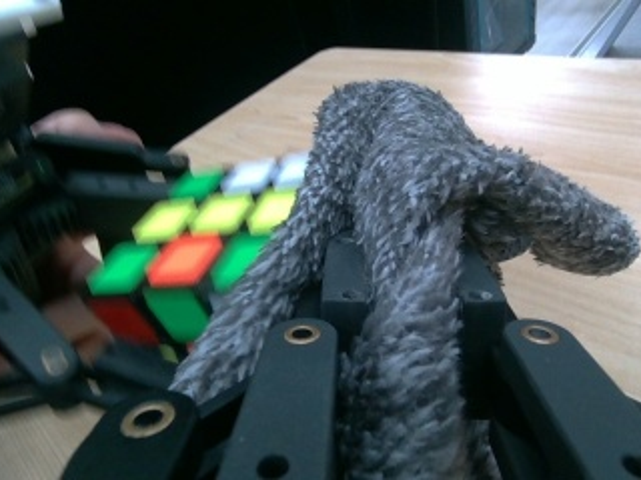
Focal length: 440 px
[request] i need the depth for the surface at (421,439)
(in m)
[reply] Estimated at 0.065 m.
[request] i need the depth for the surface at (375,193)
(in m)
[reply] Estimated at 0.089 m.
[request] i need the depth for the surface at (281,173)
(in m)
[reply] Estimated at 0.140 m.
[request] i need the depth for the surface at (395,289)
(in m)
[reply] Estimated at 0.074 m.
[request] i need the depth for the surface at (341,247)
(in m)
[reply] Estimated at 0.091 m.
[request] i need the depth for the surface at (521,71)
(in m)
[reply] Estimated at 0.447 m.
